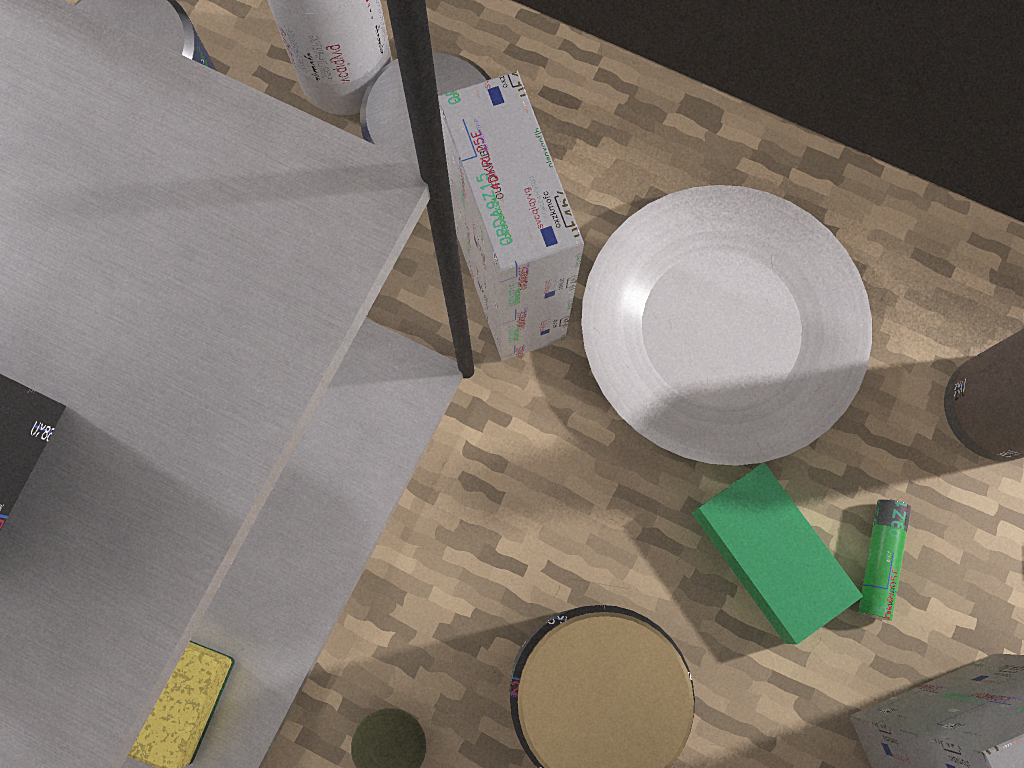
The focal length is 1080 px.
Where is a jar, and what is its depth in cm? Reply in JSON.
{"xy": [601, 692], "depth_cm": 49.2}
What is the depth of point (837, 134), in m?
1.00
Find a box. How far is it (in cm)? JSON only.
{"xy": [510, 214], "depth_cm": 48.2}
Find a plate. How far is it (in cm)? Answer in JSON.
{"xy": [726, 325], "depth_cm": 64.3}
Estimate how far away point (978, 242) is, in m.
0.66
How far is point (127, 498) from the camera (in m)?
0.33
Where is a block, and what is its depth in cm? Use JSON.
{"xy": [777, 555], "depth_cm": 59.2}
